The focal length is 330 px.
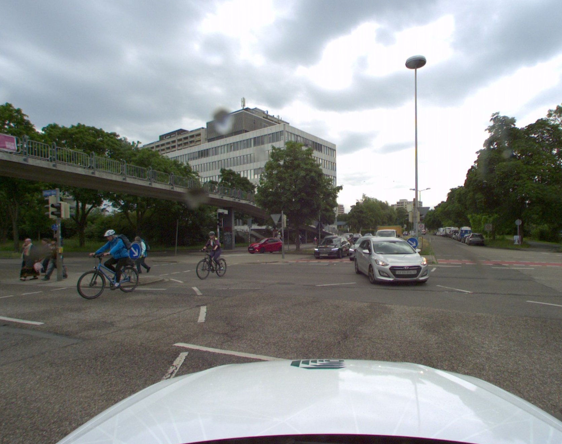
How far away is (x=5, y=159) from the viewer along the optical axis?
1726cm

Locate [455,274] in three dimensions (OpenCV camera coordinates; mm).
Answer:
(6631, 1968, 11675)

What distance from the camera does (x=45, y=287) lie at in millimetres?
11108

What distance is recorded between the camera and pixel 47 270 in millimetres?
13081

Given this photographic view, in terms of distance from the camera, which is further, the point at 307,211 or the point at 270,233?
the point at 270,233

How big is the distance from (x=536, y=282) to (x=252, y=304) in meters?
8.76

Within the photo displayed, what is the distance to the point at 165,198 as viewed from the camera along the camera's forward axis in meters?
28.6

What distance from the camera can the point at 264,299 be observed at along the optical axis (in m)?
7.93

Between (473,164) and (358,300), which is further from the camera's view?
(473,164)

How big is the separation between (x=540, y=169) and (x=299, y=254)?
25.0 m

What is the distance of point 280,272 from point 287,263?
4684mm

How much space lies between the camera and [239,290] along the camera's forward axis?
9442 mm

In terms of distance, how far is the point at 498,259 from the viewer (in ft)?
59.3

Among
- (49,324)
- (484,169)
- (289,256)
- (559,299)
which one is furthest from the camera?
(484,169)

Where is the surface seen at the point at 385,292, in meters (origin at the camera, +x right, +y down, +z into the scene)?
(2.80, 1.86, 8.37)

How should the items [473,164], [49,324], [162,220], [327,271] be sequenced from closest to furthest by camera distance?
[49,324]
[327,271]
[473,164]
[162,220]

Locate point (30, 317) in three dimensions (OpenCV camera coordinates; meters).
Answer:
(-4.90, 1.88, 6.92)

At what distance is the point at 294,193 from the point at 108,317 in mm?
19262

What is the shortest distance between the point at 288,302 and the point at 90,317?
12.8ft

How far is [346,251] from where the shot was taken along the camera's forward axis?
888 inches

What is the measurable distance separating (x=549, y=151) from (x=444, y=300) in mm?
33792

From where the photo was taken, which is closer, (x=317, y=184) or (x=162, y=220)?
(x=317, y=184)

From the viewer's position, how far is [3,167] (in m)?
18.1
